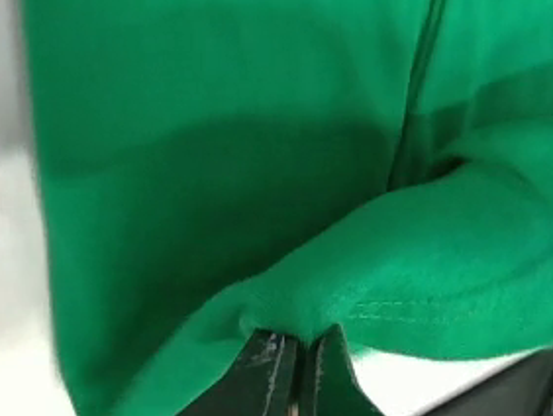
1. What's the range from the camera to the spot at (275, 389)? No need to be exact. Don't use digits.
Four inches
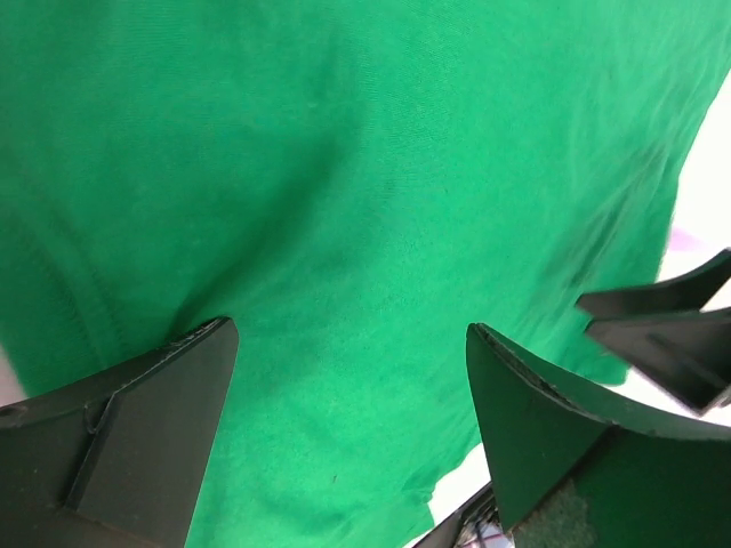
2. What's the range from the camera to the spot at (323, 409)? No need to be exact. Don't use digits.
Eight inches
